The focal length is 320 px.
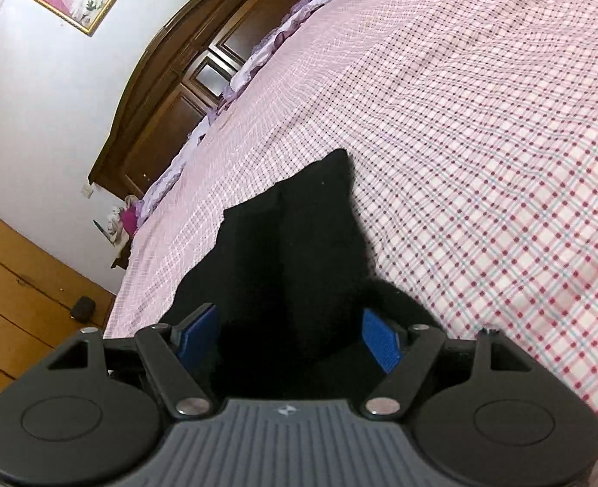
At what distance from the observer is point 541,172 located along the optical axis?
11.1cm

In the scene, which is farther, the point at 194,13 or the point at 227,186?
the point at 194,13

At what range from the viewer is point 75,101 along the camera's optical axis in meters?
1.699

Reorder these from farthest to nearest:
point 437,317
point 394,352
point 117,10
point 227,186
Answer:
point 117,10, point 227,186, point 437,317, point 394,352

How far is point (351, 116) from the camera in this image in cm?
28.4

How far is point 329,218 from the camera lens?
21.4cm

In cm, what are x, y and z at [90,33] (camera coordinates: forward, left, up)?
(146.6, 137.9, 139.4)

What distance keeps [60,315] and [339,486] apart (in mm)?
2767

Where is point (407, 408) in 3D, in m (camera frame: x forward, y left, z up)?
(0.056, -0.022, -0.033)

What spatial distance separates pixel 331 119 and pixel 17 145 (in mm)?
2740

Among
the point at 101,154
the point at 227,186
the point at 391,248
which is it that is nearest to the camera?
the point at 391,248

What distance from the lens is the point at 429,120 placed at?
194 mm

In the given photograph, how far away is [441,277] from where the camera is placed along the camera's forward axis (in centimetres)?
13.2

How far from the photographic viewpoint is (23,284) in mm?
1854

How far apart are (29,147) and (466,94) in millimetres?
2796

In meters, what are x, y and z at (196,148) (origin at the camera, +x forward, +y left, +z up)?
(1.416, 0.478, 0.445)

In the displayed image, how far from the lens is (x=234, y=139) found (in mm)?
772

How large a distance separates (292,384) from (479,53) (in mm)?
253

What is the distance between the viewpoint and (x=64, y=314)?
2.034m

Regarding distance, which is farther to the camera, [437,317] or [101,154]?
[101,154]

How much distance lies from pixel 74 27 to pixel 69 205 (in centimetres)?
138.7

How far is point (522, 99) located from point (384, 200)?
0.351 feet

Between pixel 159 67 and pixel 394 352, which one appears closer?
pixel 394 352
